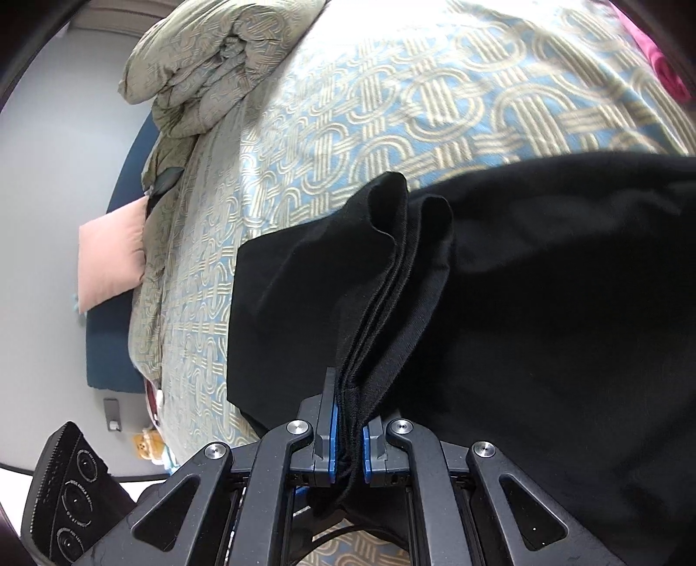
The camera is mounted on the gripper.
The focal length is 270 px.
If I'm looking through this camera, how far away is the point at column 140, row 364? [m] Just the number.
=> 0.636
Give the depth of the point at column 213, row 427 relative to the camera. [m] Just the number.
=> 0.360
The point at column 573, row 261 is less than 0.05 m from camera, true? Reply YES or NO.
=> NO
depth of the point at column 249, row 127
[m] Just the number.
=> 0.412
